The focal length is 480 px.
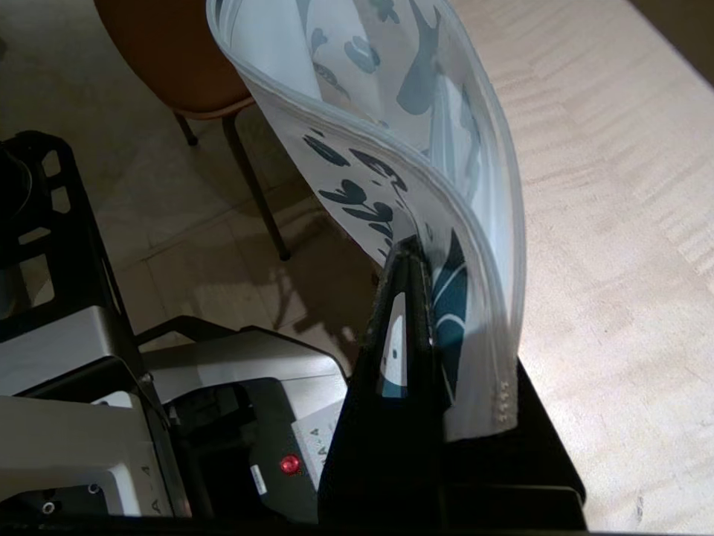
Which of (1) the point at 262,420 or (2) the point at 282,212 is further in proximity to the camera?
(2) the point at 282,212

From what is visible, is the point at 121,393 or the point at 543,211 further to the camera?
the point at 121,393

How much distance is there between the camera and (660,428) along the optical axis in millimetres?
205

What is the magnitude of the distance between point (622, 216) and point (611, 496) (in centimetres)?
13.6

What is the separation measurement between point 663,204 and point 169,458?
446 mm

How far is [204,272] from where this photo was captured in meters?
1.145

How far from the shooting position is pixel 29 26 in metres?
1.511

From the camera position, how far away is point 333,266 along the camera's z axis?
3.626 feet

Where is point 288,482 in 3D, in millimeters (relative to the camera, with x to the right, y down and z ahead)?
(-97, 313, 703)

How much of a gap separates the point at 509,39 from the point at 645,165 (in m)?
0.112

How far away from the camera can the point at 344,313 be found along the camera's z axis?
3.490 ft

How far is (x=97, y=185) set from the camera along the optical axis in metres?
1.276

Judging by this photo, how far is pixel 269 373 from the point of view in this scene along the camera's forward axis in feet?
2.496

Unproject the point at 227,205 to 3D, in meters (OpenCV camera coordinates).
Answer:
(-0.314, -0.155, 1.200)

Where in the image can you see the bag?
(428, 149)

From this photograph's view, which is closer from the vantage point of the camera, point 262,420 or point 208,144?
point 262,420

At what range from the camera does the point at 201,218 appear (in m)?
1.196

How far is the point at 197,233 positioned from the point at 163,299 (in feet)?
0.574
